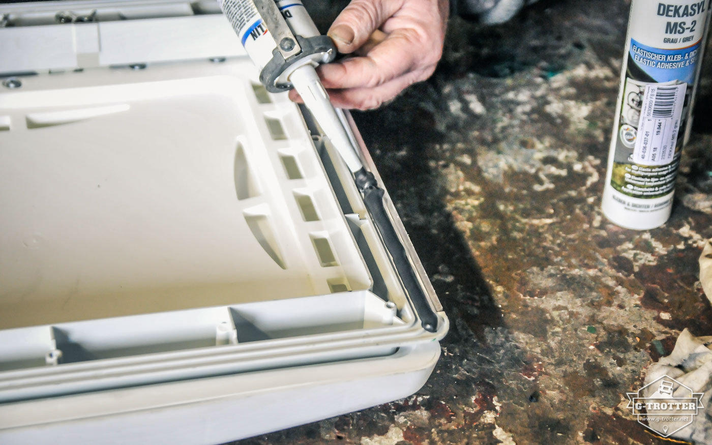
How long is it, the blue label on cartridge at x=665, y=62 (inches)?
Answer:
1.8in
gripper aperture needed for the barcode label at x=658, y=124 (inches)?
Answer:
1.2in
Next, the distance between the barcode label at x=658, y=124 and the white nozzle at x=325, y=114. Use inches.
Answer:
9.7in
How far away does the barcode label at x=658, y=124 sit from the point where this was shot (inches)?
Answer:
27.1in
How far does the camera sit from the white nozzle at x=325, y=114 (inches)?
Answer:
25.2in
